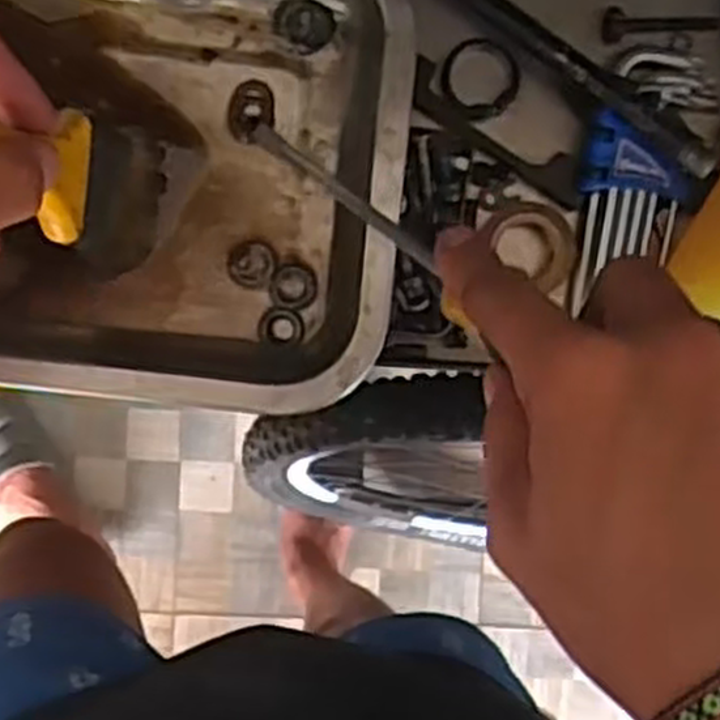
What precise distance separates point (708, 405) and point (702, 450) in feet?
0.04

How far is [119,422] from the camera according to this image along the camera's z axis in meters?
1.34

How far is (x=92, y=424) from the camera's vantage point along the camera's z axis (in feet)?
4.40

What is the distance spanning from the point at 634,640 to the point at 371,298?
208 millimetres

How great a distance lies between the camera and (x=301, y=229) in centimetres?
45.1

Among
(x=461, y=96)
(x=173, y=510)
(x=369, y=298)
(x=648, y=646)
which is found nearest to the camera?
(x=648, y=646)

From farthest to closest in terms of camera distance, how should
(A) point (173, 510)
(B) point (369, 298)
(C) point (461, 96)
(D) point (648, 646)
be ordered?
(A) point (173, 510)
(C) point (461, 96)
(B) point (369, 298)
(D) point (648, 646)

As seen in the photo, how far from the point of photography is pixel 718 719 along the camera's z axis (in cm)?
22.1

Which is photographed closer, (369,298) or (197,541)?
(369,298)

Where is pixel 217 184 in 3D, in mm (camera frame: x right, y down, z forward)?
(-61, -75, 456)

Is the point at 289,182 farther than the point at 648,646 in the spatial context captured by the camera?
Yes

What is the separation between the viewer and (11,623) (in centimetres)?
65.6

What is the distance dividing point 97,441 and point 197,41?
0.96 meters

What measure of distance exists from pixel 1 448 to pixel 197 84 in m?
0.95

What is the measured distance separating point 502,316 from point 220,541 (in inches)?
44.68

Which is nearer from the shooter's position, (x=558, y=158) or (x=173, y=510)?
(x=558, y=158)

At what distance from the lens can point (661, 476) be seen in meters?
0.24

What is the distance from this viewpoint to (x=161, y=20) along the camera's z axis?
45.0cm

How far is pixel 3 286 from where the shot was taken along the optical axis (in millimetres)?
453

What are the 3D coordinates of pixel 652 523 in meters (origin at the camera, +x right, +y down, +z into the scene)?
(0.067, 0.037, 0.235)

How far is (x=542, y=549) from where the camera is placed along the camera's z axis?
258 millimetres

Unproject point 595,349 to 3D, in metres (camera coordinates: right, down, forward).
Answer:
(0.057, -0.002, 0.254)

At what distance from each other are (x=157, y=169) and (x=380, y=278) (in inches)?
4.44
